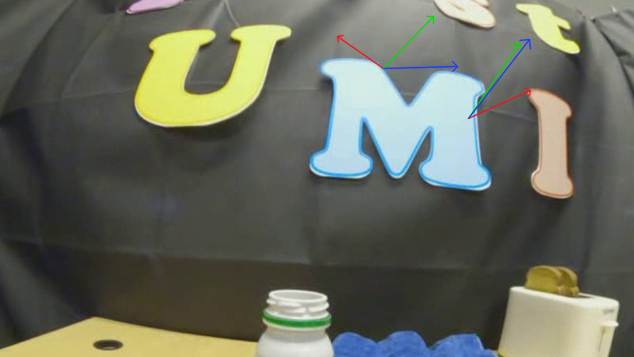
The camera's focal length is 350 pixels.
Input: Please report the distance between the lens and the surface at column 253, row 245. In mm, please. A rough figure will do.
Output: 643
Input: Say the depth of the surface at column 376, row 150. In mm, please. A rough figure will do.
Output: 696
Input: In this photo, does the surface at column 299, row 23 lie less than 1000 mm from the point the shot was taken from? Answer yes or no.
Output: Yes.
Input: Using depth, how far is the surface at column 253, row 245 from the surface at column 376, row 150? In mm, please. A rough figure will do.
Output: 331
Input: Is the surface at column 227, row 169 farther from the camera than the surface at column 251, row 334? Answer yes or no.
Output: Yes.
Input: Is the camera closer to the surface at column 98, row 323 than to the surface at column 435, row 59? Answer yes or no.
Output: Yes.
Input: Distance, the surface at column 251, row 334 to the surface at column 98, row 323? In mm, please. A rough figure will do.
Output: 378
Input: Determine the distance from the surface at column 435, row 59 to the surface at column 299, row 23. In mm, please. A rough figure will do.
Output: 358
